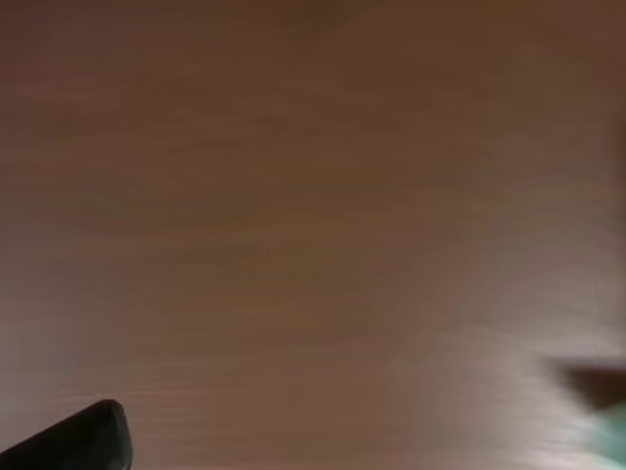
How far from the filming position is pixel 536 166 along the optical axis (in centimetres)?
19.3

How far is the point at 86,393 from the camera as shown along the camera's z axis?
0.819 ft

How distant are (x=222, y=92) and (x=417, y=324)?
0.397 ft

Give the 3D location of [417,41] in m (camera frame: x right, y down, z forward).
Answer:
(0.039, -0.071, 0.189)

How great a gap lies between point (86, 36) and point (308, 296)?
0.429ft

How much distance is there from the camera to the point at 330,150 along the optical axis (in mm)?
204

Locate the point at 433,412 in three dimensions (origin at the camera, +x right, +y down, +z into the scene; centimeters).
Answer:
(5.4, 7.9, 22.6)

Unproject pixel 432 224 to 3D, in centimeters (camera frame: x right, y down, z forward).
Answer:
(4.8, -0.4, 20.5)

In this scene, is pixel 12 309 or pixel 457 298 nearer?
pixel 457 298

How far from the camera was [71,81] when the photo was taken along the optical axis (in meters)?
0.213

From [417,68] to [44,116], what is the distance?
0.146 m

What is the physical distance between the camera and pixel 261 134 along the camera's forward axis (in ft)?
0.678

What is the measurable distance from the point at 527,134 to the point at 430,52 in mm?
48

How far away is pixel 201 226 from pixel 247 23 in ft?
0.264

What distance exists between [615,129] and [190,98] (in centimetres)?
16.2

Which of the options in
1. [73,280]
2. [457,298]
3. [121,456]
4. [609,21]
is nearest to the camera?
[121,456]

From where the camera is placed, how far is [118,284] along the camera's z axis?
23.3 cm

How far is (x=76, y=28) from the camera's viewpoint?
0.207 meters

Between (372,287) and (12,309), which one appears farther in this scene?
(12,309)

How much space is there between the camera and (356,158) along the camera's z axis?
203 mm

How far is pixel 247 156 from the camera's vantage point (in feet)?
0.688

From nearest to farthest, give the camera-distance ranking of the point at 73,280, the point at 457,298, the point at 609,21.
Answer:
1. the point at 609,21
2. the point at 457,298
3. the point at 73,280
